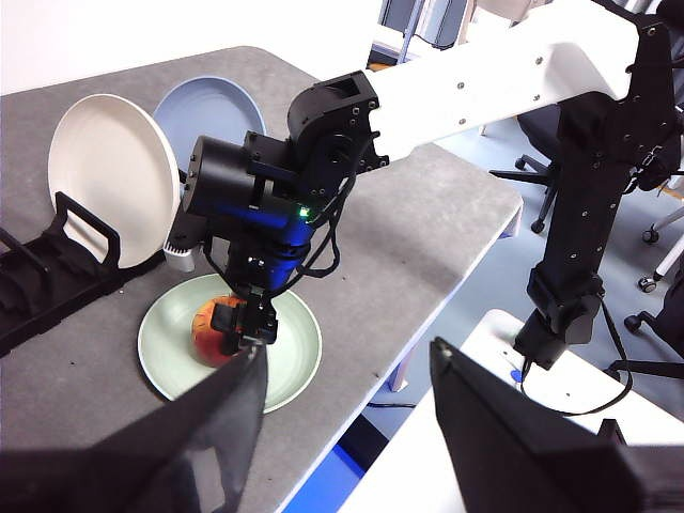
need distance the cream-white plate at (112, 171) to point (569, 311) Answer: 568 mm
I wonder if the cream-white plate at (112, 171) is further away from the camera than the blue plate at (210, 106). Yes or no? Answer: no
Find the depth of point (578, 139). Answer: 435 mm
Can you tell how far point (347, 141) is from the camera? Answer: 348 mm
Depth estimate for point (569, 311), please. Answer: 563 mm
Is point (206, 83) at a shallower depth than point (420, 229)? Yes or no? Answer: yes
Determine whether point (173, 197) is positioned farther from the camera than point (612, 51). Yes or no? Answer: yes
